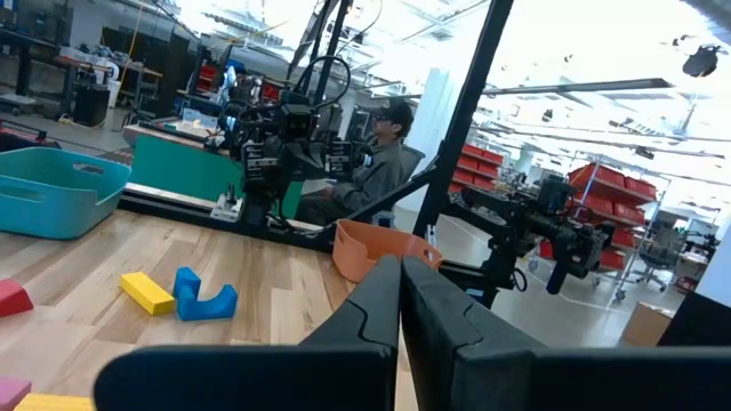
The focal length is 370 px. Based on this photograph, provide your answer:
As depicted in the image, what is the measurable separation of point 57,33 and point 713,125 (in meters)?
7.175

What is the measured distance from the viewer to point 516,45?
4.391 meters

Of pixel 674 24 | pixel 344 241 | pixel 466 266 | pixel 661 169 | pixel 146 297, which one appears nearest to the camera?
pixel 146 297

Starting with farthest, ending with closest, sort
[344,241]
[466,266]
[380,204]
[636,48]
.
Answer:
1. [636,48]
2. [466,266]
3. [380,204]
4. [344,241]

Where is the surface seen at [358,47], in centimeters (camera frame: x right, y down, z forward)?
(-12.3, -202.3, 462.6)

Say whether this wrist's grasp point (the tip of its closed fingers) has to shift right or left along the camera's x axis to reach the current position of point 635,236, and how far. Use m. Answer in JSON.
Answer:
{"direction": "right", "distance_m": 2.930}

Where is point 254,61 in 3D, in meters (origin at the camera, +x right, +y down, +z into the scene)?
(-1.351, -1.755, 4.378)

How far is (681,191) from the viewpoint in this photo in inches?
158.72

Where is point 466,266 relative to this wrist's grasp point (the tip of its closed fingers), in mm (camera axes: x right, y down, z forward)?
(235, 125, 811)

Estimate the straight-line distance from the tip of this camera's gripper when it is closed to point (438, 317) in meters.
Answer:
0.040

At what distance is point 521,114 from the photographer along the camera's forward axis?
462.7cm

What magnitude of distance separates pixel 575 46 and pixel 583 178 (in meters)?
1.556

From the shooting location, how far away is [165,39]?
14.285 feet

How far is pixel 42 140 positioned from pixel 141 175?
159.6 cm

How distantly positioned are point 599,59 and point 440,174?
434.2cm

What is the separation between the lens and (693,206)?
3989 millimetres

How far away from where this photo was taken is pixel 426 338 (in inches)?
3.01

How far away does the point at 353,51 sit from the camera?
4.633 m

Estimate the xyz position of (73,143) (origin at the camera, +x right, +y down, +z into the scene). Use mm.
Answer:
(-2769, -617, 3446)

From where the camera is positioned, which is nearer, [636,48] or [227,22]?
[636,48]

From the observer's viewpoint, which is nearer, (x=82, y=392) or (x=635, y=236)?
(x=82, y=392)

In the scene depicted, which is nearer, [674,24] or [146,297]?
[146,297]

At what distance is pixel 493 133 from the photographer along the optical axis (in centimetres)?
471.9

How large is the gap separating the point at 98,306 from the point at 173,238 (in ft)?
0.754

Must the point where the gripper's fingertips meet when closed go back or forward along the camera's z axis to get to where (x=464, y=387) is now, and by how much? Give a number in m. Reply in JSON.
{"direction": "back", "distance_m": 0.052}

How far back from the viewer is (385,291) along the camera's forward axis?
79mm

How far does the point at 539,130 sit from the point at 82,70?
542.1 centimetres
